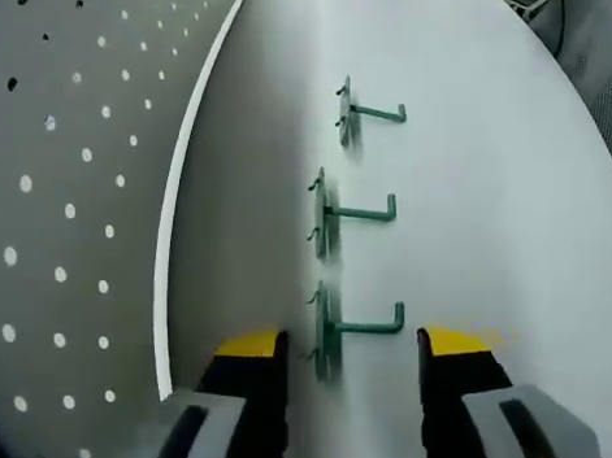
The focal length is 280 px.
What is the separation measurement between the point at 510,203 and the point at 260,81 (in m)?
0.194

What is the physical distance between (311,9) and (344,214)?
22.8 centimetres

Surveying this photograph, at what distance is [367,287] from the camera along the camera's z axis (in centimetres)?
13.1

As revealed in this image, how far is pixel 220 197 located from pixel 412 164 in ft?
0.379

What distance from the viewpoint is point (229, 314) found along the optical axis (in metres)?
0.138

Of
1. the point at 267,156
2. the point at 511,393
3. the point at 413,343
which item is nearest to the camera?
the point at 511,393

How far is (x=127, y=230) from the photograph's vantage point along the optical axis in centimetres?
12.1

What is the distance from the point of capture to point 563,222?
118 mm

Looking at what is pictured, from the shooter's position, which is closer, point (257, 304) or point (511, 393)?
point (511, 393)

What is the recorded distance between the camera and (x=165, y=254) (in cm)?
15.2

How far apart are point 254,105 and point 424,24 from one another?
0.181m

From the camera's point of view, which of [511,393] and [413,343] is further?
[413,343]

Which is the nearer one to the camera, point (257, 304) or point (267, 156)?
point (257, 304)

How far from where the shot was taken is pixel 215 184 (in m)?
0.163

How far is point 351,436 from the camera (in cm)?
11.0

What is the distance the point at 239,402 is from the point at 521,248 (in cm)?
15.6

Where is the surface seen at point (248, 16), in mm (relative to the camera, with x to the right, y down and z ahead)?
(-73, -226, 228)

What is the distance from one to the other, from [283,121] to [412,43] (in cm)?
13.3

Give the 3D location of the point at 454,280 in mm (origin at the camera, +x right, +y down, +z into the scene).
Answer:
(74, 28, 124)

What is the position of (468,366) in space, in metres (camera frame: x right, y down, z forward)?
(0.051, 0.048, 0.072)

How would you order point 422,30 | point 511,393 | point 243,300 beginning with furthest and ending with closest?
point 422,30, point 243,300, point 511,393

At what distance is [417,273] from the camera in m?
0.129

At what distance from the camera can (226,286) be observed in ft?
0.469
